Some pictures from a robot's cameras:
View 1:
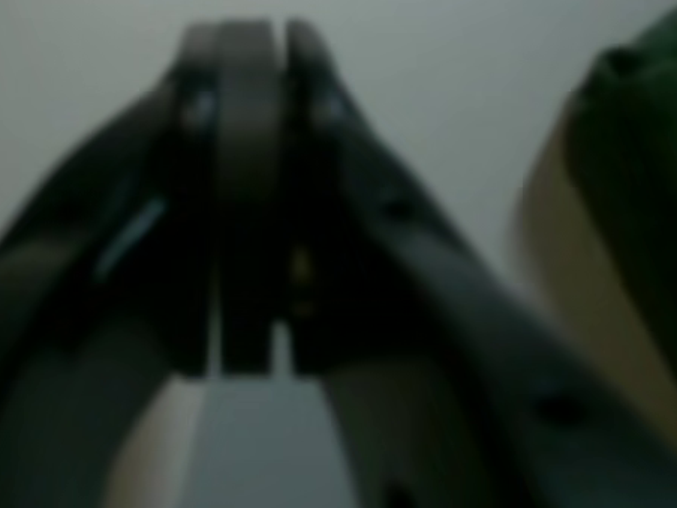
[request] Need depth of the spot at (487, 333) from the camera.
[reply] 0.070 m
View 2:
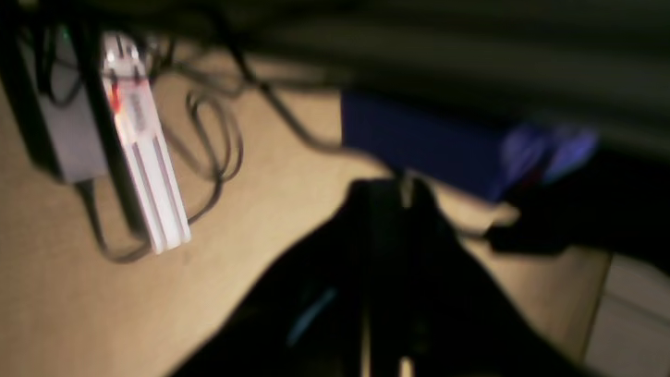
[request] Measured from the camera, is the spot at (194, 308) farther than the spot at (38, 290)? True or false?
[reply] true
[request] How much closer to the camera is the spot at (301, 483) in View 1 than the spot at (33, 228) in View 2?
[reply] 0.568 m
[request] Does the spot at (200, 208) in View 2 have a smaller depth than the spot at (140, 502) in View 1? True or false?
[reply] false
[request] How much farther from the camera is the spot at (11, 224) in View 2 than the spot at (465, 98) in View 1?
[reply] 0.547 m
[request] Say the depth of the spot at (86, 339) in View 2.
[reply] 0.802 m
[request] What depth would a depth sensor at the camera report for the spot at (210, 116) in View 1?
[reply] 0.100 m
